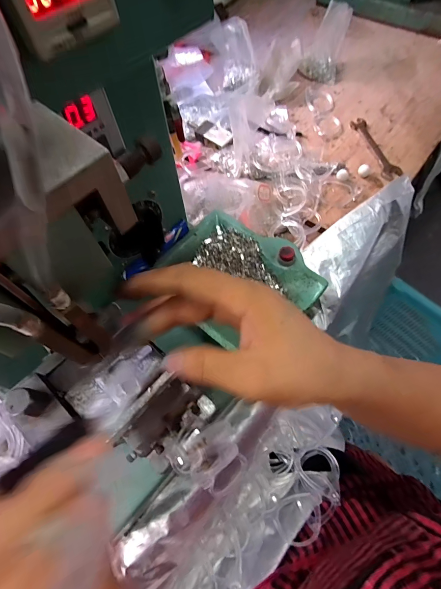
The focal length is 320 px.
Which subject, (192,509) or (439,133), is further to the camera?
(439,133)

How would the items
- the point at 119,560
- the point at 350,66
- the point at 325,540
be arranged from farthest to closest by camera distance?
the point at 350,66 → the point at 325,540 → the point at 119,560

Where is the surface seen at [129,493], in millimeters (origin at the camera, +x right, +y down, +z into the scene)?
(-93, 203, 323)

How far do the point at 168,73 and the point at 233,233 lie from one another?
1.730 ft

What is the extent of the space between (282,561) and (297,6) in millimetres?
1456

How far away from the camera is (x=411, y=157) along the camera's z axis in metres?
0.702

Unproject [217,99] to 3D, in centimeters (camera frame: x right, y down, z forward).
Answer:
(-0.6, -44.1, 71.3)

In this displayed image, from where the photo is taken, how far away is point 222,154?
0.595 metres

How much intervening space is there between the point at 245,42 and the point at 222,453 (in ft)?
2.671

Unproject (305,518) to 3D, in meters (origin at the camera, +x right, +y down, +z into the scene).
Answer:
(0.113, 0.299, 0.421)

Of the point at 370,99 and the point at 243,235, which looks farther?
the point at 370,99

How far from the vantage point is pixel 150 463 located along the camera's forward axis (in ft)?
1.082

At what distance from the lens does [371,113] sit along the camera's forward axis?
0.770 m

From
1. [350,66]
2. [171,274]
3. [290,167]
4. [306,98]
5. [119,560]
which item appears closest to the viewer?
[171,274]

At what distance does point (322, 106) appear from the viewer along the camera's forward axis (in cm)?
76.3

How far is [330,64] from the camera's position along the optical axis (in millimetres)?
846

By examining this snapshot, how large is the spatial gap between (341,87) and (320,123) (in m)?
0.199

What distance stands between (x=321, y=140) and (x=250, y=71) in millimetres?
254

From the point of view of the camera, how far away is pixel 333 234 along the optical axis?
503 millimetres

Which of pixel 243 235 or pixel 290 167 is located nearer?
pixel 243 235

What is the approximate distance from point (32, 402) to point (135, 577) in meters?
0.250

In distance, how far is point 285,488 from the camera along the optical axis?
439 mm

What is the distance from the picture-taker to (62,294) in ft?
0.478
